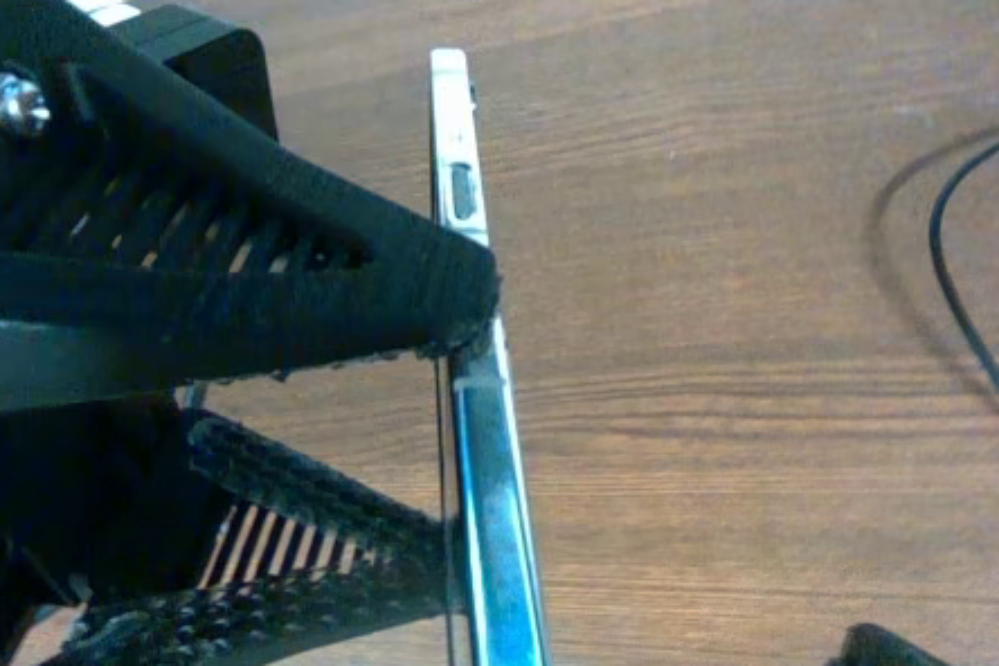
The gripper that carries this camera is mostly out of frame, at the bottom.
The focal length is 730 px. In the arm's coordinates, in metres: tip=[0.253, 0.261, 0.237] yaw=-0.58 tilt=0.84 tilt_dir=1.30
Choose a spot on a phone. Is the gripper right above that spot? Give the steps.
Phone: pixel (484, 457)
Going straight down, the gripper lands at: (697, 664)
Offset right in the image ≈ 0.003 m
Offset up in the image ≈ 0.020 m
Image right, in the arm's axes = (cos(yaw), sin(yaw)) = (cos(-0.58), sin(-0.58)) = (0.836, -0.548)
Image up, in the arm's axes = (-sin(yaw), cos(yaw)) = (0.548, 0.836)
Move = offset right × image right + offset up × image up = 0.003 × (0.836, -0.548) + 0.020 × (0.548, 0.836) = (0.013, 0.015) m
Target = tip + move = (0.253, 0.261) + (0.013, 0.015) = (0.266, 0.276) m
Length of the move = √(0.013² + 0.015²) = 0.01985 m
Lined up (within 0.02 m)? 0.01985 < 0.02, so yes
